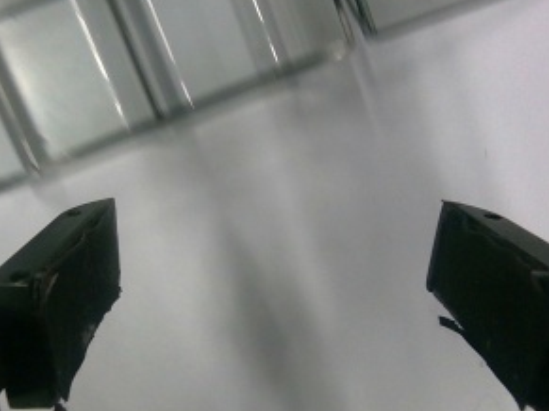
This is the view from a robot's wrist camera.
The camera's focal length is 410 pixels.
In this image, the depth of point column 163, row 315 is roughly 16.4 centimetres.
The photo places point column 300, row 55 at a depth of 16.2 centimetres.
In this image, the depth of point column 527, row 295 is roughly 7.2 centimetres.
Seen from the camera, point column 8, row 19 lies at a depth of 13.9 centimetres.
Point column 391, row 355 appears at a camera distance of 18.6 centimetres.
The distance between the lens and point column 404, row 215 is 17.9 centimetres.
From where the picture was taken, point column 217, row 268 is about 16.6 centimetres away.
